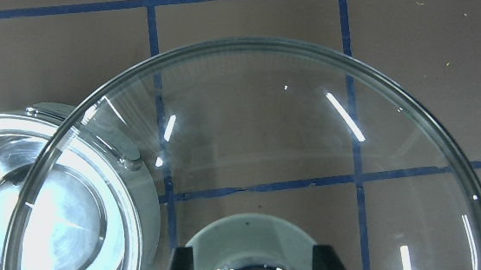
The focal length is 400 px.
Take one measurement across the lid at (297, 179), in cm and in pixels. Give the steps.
Real size ≈ 22.2 cm
Edge pixels: (23, 188), (474, 174)
Size in the image = √((474 - 23)² + (188 - 174)²) = 451 px
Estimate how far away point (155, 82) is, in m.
0.222
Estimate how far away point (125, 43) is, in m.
0.480
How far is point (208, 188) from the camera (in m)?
0.487
